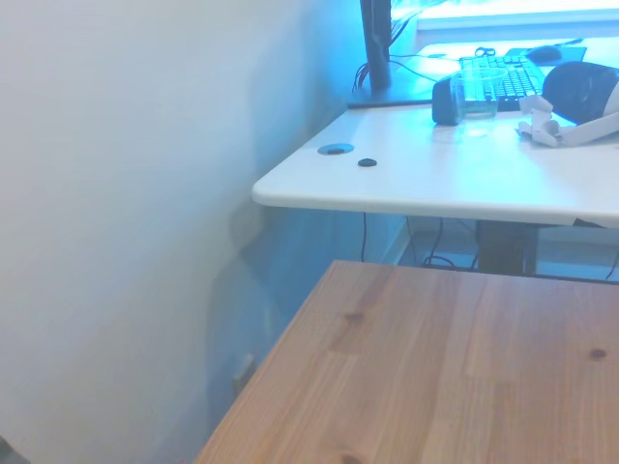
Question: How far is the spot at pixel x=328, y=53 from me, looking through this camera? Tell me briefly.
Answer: Looks like 55.0 inches.

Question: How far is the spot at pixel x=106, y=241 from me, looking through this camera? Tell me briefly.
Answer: Looks like 29.8 inches.

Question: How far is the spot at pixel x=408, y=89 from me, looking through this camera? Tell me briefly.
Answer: Looks like 58.2 inches.

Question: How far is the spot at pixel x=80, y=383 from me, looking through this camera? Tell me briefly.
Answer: Looks like 28.8 inches.

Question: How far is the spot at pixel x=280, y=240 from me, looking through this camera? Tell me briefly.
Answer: Looks like 48.5 inches.

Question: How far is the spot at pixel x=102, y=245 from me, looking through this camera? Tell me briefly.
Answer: Looks like 29.4 inches.

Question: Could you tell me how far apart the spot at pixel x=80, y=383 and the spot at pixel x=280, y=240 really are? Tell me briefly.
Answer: Approximately 22.6 inches.

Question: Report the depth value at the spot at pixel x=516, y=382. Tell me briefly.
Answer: That's 19.9 inches.

